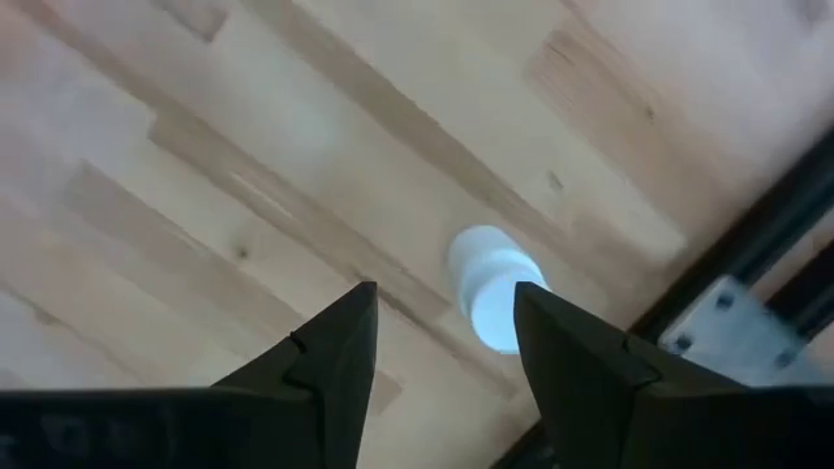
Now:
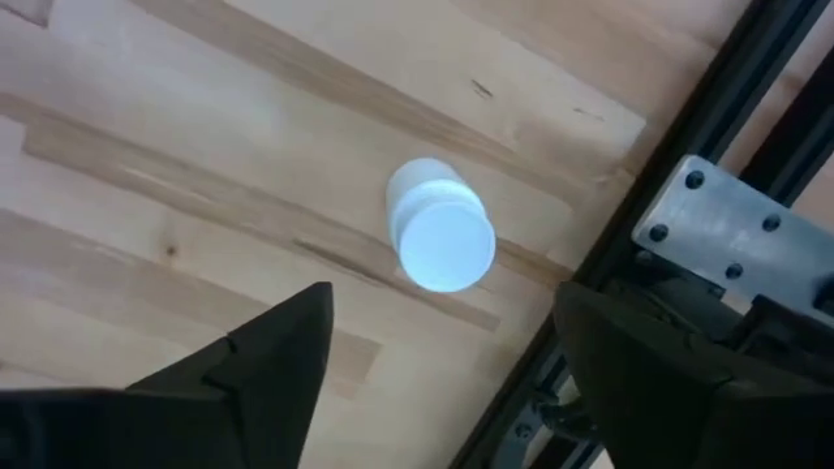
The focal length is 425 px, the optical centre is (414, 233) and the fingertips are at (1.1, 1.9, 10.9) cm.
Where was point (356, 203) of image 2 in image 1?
[419, 250]
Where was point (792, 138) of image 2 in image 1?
[815, 286]
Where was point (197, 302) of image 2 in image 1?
[251, 308]
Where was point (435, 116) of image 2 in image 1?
[508, 192]
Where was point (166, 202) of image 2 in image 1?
[253, 209]
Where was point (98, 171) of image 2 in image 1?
[205, 168]
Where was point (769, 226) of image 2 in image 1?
[782, 361]
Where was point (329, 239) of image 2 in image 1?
[385, 277]
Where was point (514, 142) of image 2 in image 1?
[570, 230]
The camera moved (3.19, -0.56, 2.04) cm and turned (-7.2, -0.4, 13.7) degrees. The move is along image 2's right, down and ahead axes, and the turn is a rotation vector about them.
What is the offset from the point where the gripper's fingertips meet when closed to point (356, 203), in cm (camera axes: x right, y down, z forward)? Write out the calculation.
In image 1: (419, 250)
Lens distortion: small
Corrected for the turn = (419, 250) rotated by (7.2, 0.4, -13.7) degrees = (419, 195)
Parallax in x = 419 - 356 = 63 px
Pixels from centre = 419 - 414 = 5 px
Depth = (focal length × move right - pixels from centre × move ahead) / parallax = (425 × 3.19 - 5 × 2.04) / 63 = (1355.75 - 10.2) / 63 = 1345.55 / 63 = 21.4 cm
Right of the camera = (x - centre x) × depth / focal length = (356 - 414) × 21.4 / 425 = -2.9 cm
Down from the camera = (y - centre y) × depth / focal length = (203 - 233) × 21.4 / 425 = -1.5 cm
From the fingertips = (right, down, depth) - fingertips = (-2.9, -1.5, 21.4) - (1.1, 1.9, 10.9) = (-4.0, -3.4, 10.5) cm
Would closing now pinch that exact spot? no
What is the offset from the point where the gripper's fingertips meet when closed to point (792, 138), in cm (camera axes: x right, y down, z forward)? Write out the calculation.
In image 1: (815, 286)
Lens distortion: small
Corrected for the turn = (815, 286) rotated by (7.2, 0.4, -13.7) degrees = (818, 135)
Parallax in x = 818 - 792 = 26 px
Pixels from centre = 818 - 414 = 404 px
Depth = (focal length × move right - pixels from centre × move ahead) / parallax = (425 × 3.19 - 404 × 2.04) / 26 = (1355.75 - 824.16) / 26 = 531.59 / 26 = 20.4 cm
Right of the camera ≈ 18.4 cm
Down from the camera ≈ -4.7 cm
From the fingertips = (right, down, depth) - fingertips = (18.4, -4.7, 20.4) - (1.1, 1.9, 10.9) = (17.3, -6.6, 9.5) cm
Would closing now pinch that exact spot? no
